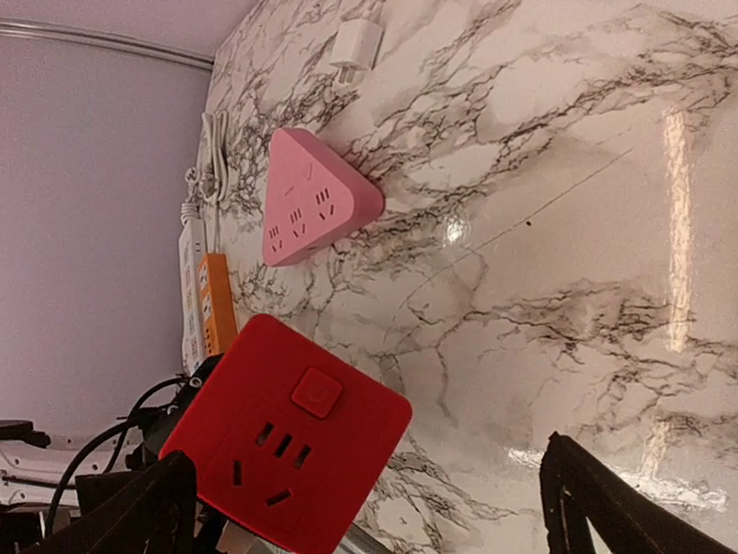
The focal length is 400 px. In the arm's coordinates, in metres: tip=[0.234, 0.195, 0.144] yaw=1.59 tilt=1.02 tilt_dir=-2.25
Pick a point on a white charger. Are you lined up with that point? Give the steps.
White charger: at (360, 35)
Spot straight below the gripper: (570, 393)
Offset right in the image ~ -0.133 m
Offset up in the image ~ 0.279 m
Image right, in the arm's axes = (cos(yaw), sin(yaw)) = (cos(1.59), sin(1.59)) = (-0.019, 1.000)
Image up, in the arm's axes = (-sin(yaw), cos(yaw)) = (-1.000, -0.019)
Move = offset right * image right + offset up * image up = -0.133 * (-0.019, 1.000) + 0.279 * (-1.000, -0.019) = (-0.276, -0.138) m
Target = tip + move = (0.234, 0.195) + (-0.276, -0.138) = (-0.042, 0.057) m
Length of the move = sqrt((-0.276)**2 + (-0.138)**2) = 0.309 m
Lined up (within 0.02 m)? 0.309 >= 0.02, so no
